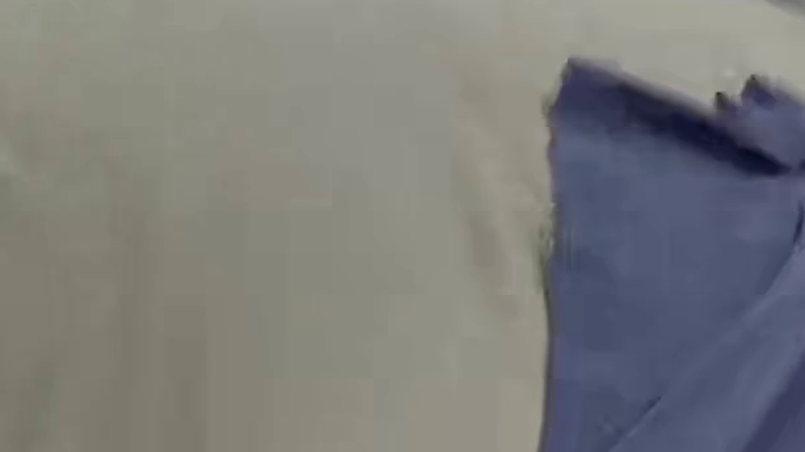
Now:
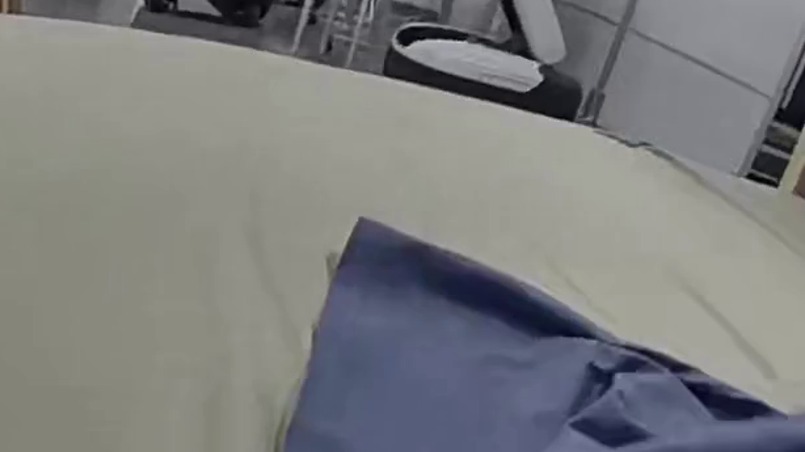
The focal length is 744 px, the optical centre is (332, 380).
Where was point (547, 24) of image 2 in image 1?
out of view
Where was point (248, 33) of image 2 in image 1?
out of view
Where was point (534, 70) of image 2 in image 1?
out of view
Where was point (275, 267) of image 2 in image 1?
[495, 107]
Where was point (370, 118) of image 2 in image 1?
out of view
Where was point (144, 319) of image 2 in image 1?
[383, 154]
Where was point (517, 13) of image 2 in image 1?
out of view
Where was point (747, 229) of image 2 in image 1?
out of view
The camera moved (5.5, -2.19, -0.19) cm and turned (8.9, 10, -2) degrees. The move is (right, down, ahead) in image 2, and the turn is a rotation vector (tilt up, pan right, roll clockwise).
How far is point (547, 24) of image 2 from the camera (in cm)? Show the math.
In image 1: out of view, so can't triangulate
Estimated depth ~ 244.5 cm
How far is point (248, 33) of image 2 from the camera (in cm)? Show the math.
In image 1: out of view, so can't triangulate
Estimated depth ~ 342.6 cm
